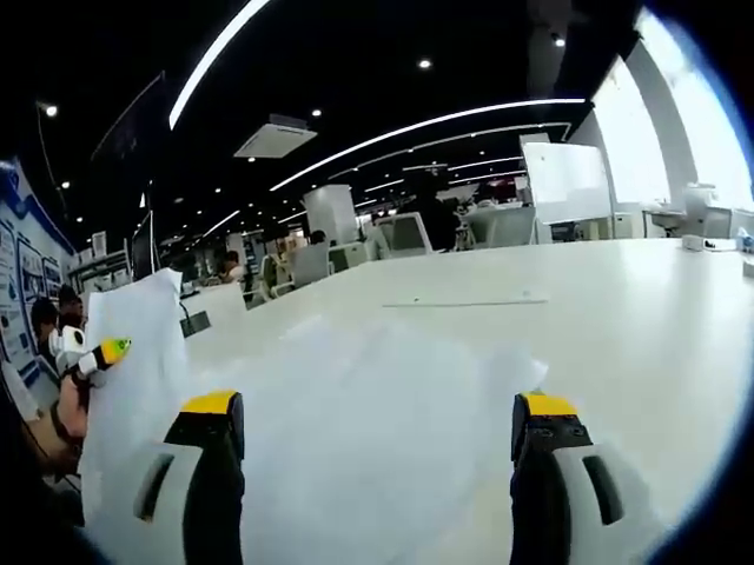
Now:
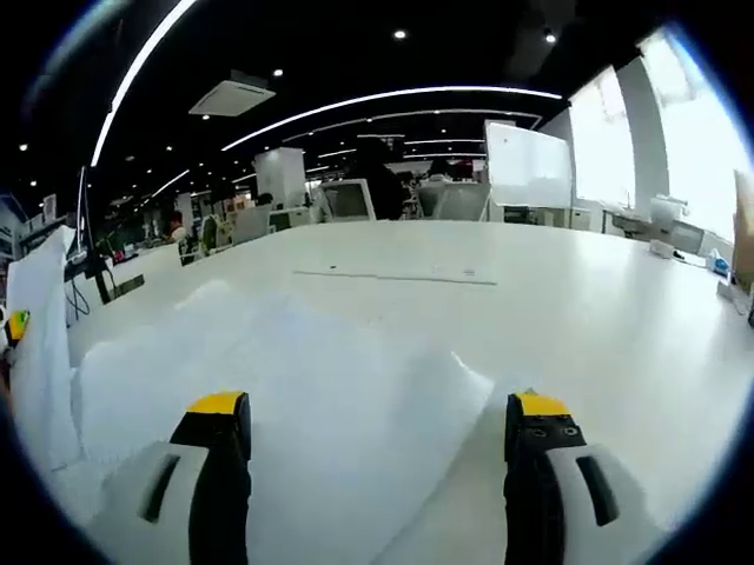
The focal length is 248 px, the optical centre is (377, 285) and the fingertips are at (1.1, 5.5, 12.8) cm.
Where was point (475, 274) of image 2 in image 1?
[530, 295]
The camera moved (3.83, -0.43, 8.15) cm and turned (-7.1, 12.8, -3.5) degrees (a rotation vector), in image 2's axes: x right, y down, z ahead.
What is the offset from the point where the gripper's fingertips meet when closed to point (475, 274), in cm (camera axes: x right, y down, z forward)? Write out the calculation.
In image 1: (530, 295)
Lens distortion: too large to triangulate
Depth by eye ≈ 30.9 cm
Right of the camera ≈ 12.9 cm
Down from the camera ≈ -1.4 cm
From the fingertips = (right, down, depth) - fingertips = (12.9, -1.4, 30.9) - (1.1, 5.5, 12.8) = (11.8, -6.9, 18.1) cm
Between the fingers? no
